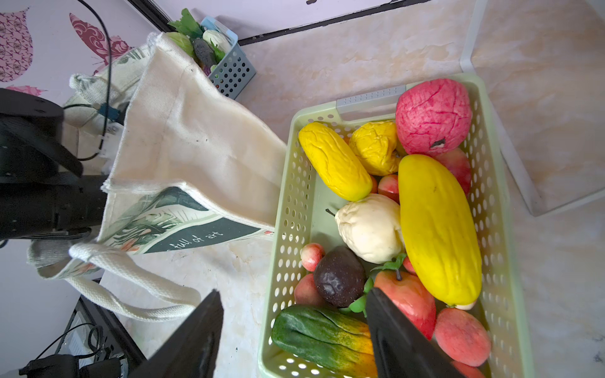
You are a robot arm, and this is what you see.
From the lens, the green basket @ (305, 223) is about 30.9 centimeters away.
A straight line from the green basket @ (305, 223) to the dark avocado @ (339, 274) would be 9.6 centimeters long.
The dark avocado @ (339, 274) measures 5.5 centimeters across.
